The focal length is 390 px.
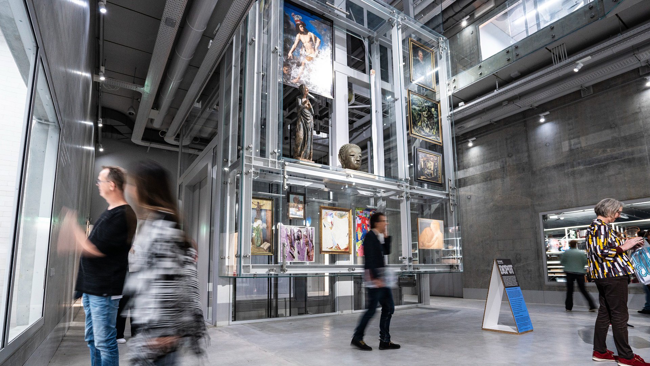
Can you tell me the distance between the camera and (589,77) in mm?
8383

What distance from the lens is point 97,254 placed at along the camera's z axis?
205 cm

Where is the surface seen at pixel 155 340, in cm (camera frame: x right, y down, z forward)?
(-59, 55, 135)

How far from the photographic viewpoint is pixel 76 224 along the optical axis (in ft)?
7.16

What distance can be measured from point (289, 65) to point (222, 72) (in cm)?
188

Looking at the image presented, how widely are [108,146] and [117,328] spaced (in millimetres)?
10798

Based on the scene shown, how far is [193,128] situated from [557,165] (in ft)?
28.9

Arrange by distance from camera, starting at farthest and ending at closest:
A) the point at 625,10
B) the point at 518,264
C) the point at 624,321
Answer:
the point at 518,264 > the point at 625,10 > the point at 624,321

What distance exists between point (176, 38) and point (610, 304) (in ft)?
26.9

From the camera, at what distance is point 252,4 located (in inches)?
213

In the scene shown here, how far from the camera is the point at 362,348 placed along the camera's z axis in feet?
13.3

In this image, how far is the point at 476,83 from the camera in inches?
385

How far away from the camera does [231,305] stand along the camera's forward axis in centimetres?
625

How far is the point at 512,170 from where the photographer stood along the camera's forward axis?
10.6m

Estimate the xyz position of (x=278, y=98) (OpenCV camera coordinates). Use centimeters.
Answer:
(-63, -114, 525)

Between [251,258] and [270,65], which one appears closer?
[251,258]

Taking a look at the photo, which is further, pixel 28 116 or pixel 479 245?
pixel 479 245

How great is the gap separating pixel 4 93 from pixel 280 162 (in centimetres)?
334

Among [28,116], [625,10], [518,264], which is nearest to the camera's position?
[28,116]

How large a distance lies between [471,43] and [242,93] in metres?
7.26

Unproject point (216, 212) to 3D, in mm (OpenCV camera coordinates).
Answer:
(-1802, 484, 6473)

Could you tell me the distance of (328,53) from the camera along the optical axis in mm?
6605

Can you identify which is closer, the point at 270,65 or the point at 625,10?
the point at 270,65
